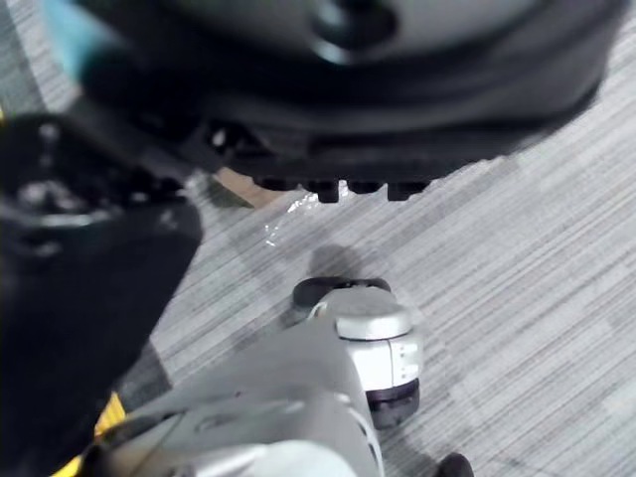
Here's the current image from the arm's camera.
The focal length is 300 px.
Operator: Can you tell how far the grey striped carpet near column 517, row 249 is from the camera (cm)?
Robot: About 61.4 cm from the camera.
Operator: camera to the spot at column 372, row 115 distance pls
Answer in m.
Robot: 0.069 m.
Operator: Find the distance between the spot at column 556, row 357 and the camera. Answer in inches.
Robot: 23.3 in from the camera.
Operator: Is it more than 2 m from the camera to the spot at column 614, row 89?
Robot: No.
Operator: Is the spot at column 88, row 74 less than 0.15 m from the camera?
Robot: Yes.
